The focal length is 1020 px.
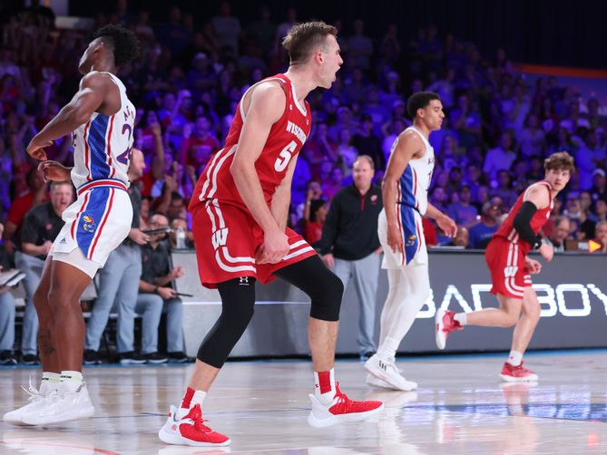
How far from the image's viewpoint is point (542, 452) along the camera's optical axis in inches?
166

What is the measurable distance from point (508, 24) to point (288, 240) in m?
17.8

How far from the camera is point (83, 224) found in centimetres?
517

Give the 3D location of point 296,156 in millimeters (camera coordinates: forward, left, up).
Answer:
(4910, 35, 342)

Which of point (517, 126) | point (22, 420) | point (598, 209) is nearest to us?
point (22, 420)

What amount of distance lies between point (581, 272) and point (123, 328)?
5396 mm

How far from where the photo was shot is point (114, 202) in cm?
526

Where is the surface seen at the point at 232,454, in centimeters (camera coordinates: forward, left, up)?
(416, 29, -92)

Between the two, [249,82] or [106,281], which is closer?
[106,281]

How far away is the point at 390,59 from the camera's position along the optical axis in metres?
18.7

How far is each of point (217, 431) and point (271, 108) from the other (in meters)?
1.57

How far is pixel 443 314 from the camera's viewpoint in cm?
837

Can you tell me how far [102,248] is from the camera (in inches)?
205

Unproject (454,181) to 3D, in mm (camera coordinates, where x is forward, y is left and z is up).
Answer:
(15713, -2304, 701)

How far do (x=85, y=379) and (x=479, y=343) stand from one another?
198 inches

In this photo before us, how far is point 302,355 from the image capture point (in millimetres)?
10932

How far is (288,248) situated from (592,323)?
8.43 meters

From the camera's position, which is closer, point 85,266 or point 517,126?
point 85,266

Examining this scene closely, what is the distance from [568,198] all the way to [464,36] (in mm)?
6415

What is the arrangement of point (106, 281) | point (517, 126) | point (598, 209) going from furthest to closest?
point (517, 126)
point (598, 209)
point (106, 281)

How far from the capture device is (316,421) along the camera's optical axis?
4.85m

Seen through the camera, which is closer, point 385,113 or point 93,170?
point 93,170

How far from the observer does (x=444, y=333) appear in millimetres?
8345
